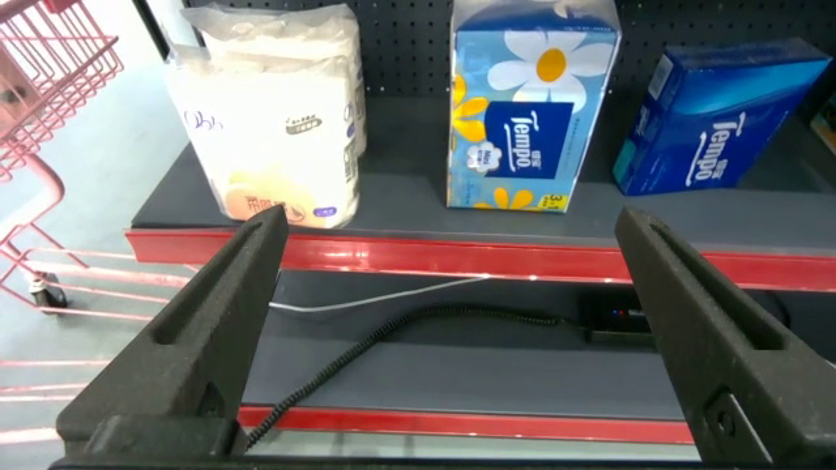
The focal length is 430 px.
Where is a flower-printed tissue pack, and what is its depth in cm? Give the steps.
Position in the image: (536, 46)
Endpoints: (451, 104), (600, 106)
Size in pixels = √((600 - 451)² + (106 - 104)²) = 149 px
True size ≈ 13.2 cm
Depth = focal length × true size / size in pixels = 430 × 13.2 / 149 = 38.1 cm
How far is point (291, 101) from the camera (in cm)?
37.4
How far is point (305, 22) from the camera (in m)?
0.448
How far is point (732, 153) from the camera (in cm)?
47.2
